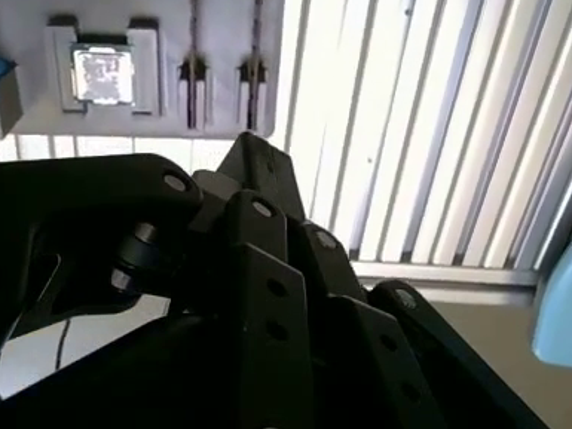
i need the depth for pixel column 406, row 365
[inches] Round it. about 4 inches
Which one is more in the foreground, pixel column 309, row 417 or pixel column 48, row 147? pixel column 309, row 417
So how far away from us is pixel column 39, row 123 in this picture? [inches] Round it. about 14 inches
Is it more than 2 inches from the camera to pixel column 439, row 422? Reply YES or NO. YES
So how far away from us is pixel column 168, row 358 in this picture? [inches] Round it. about 3 inches
